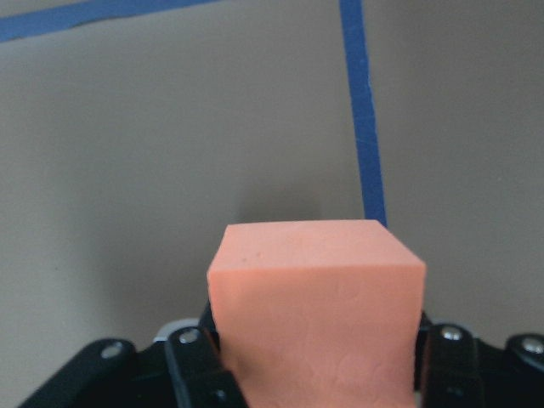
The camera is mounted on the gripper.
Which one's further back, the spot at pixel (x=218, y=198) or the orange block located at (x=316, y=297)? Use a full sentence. Of the pair the spot at pixel (x=218, y=198) and the orange block located at (x=316, y=297), the one farther out is the spot at pixel (x=218, y=198).
